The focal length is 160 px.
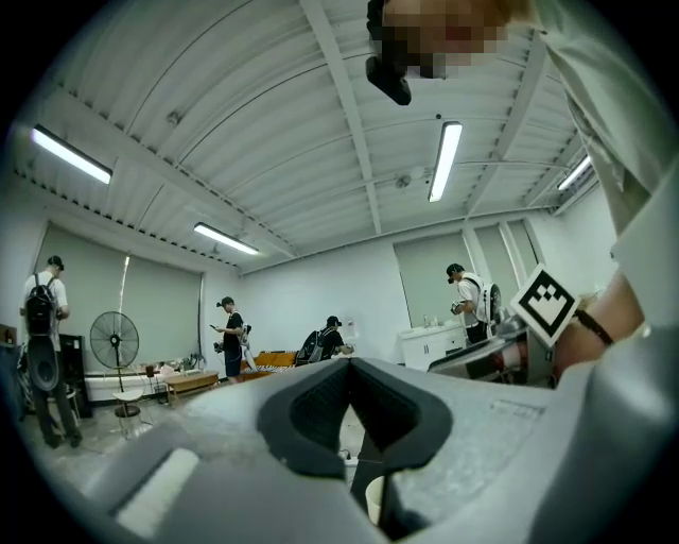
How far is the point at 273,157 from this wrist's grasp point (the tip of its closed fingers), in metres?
1.910

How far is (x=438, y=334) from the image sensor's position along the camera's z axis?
2038mm

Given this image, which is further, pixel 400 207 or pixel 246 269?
pixel 246 269

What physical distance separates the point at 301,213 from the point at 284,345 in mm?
2661

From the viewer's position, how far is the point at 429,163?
1.602m

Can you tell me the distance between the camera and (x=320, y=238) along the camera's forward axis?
3.145m

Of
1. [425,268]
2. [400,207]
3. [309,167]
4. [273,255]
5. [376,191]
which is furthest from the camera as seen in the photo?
[273,255]

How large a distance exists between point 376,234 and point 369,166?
4.991 feet

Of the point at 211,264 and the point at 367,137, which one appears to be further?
the point at 211,264

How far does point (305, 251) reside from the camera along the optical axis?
10.717 ft

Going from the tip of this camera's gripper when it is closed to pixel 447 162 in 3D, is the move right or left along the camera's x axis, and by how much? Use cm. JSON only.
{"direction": "right", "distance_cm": 107.9}

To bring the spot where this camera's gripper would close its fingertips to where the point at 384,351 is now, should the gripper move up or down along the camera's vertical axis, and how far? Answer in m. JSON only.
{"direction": "down", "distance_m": 1.320}

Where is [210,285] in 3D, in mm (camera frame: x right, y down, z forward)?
(-2951, 261, 3015)

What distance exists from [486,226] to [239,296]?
599.5 centimetres

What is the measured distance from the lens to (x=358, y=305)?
2.929 m

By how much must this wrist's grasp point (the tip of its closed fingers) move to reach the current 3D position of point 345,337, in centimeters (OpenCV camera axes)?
(6.0, 112.6, 273.5)

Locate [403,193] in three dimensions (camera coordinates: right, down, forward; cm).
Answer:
(92.0, -118.6, 214.7)

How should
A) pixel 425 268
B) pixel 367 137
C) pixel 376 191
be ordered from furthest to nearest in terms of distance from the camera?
pixel 425 268 > pixel 376 191 > pixel 367 137

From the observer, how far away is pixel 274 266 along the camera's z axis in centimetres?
364.9

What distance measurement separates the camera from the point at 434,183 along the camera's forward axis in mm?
1589

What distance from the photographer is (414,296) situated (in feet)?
9.026

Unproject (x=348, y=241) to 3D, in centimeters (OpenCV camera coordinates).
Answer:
(13.2, -61.4, 302.7)

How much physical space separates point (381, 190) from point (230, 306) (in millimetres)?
2789

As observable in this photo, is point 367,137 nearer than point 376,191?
Yes

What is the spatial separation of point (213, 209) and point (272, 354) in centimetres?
286.6

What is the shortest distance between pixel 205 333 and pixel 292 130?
3.813 meters

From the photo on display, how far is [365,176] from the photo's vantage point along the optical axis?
5.223 feet
